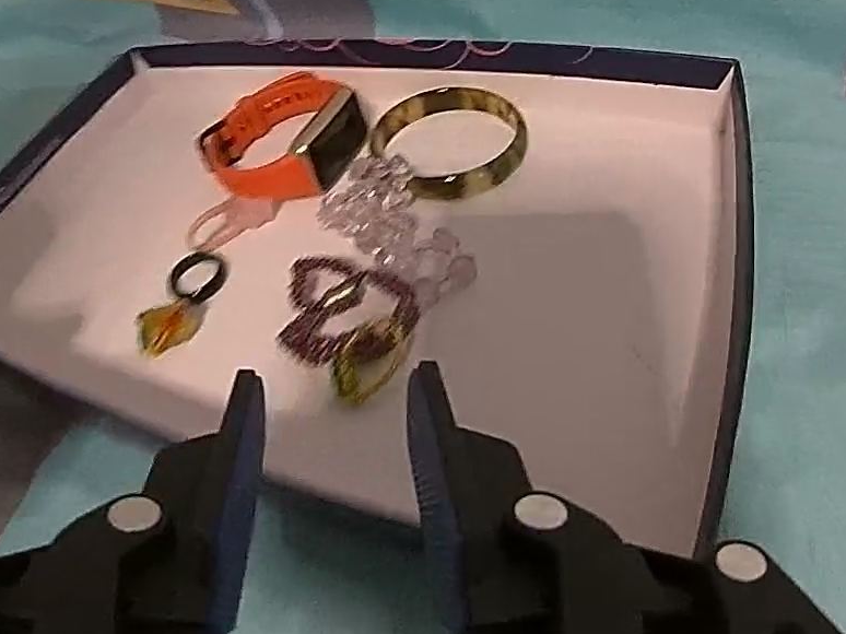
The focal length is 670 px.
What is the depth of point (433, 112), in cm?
28.0
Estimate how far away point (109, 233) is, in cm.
28.0
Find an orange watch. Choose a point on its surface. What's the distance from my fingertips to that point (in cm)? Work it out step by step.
Where the fingertips would meet: pixel (337, 407), depth: about 12.9 cm
Orange watch: pixel (330, 141), depth: about 25.6 cm
Ahead = object depth - fingertip depth = 25.6 - 12.9 = 12.7 cm
Right of the fingertips: about -0.2 cm
Down from the fingertips: about -6.8 cm
Distance = sqrt(ahead^2 + right^2 + down^2) = sqrt(12.7^2 + (-0.2)^2 + (-6.8)^2) = 14.4 cm
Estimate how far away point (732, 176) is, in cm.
19.3
